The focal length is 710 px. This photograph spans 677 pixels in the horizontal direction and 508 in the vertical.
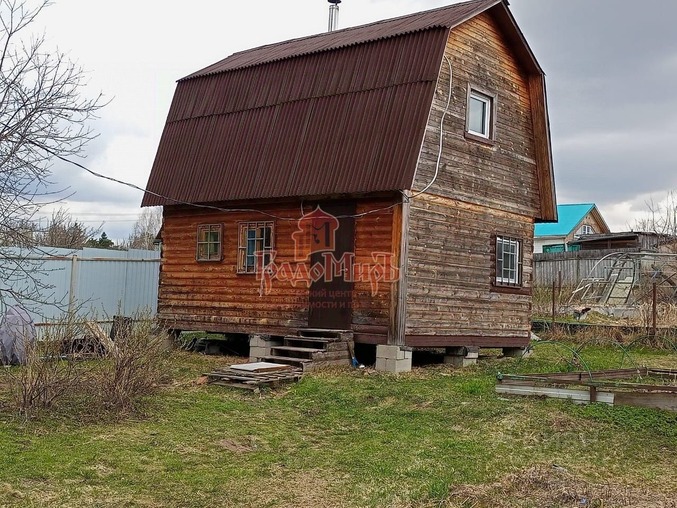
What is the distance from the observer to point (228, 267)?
15578 mm

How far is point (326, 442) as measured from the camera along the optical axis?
27.3 ft

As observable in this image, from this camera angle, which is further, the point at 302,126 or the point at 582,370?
the point at 302,126

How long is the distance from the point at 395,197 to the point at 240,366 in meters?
4.20

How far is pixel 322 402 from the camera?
10219 mm

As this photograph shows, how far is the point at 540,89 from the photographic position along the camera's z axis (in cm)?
1602

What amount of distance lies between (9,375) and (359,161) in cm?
706

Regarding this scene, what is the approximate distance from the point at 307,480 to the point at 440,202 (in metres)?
8.06

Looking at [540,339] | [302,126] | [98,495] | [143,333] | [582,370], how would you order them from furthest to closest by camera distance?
[540,339]
[302,126]
[582,370]
[143,333]
[98,495]

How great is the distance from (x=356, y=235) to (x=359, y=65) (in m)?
3.46

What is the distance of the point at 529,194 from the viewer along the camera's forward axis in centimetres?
1623

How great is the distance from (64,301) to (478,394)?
1129cm

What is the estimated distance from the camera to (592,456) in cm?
748

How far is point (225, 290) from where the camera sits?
1561 cm

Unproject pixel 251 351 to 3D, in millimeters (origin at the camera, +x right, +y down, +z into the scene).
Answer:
(-1828, 2051, 14828)

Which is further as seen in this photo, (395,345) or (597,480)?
(395,345)

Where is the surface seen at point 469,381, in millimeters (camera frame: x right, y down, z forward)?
(2171, 2110, 11656)

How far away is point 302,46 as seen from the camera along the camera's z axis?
1694cm

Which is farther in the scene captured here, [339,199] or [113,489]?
[339,199]

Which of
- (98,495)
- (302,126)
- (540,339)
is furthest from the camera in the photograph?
(540,339)

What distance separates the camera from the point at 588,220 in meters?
47.0

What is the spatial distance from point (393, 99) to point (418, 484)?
8445 mm

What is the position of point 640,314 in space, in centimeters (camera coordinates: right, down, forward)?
(829, 166, 1939)
